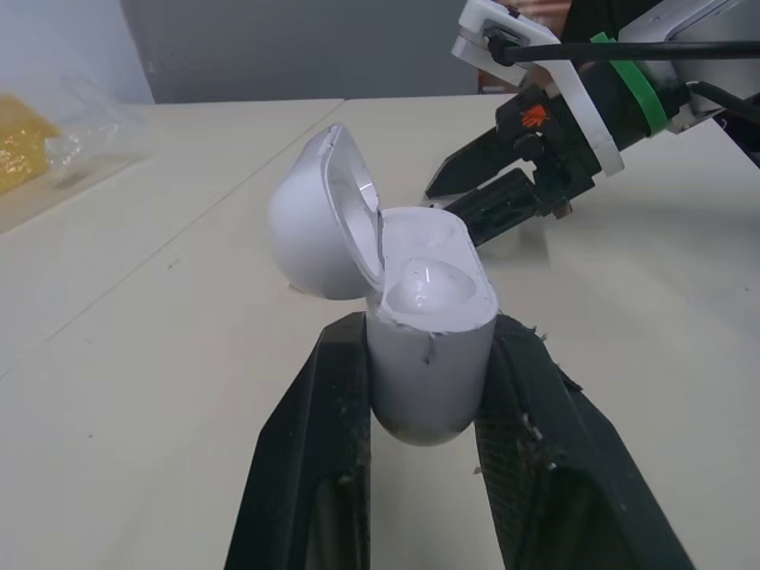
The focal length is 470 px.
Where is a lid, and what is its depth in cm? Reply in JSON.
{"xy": [325, 222], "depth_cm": 7.1}
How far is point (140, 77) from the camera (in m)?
0.76
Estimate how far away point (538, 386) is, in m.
0.07
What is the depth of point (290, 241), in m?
0.07
